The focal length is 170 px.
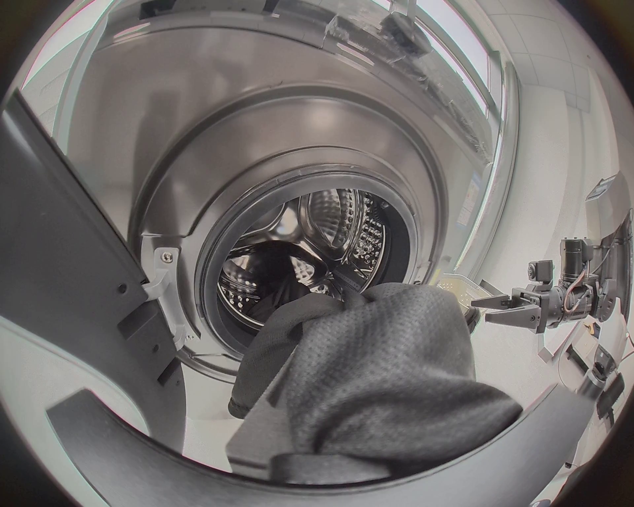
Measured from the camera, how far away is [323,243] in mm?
543

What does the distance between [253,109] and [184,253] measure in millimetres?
134

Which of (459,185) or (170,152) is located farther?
(459,185)

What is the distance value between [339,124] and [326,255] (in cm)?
46.0

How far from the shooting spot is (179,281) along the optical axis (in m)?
0.137

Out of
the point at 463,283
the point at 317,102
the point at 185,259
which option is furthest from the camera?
the point at 463,283

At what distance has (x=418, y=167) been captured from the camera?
0.179m

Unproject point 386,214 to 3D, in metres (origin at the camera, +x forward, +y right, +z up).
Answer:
(0.246, 0.106, 0.057)

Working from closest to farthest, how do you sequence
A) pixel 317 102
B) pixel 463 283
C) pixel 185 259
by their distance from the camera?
pixel 317 102
pixel 185 259
pixel 463 283

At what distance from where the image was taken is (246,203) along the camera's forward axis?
0.130 m

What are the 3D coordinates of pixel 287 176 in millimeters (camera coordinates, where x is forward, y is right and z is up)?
(133, -25, 63)

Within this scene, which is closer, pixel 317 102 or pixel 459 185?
pixel 317 102

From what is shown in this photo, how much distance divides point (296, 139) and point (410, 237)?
0.196 m

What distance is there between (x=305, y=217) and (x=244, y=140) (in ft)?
1.153

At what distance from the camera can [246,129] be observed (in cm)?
10.6

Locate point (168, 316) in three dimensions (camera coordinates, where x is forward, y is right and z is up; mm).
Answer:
(140, -158, -68)

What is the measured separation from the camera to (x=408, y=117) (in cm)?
13.6

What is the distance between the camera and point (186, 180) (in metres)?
0.106

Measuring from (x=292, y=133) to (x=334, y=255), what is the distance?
0.484 meters

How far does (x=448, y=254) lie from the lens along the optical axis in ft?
0.985

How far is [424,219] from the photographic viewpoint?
230 millimetres

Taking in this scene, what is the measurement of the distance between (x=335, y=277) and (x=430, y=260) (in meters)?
0.323

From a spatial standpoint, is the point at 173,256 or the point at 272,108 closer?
the point at 272,108
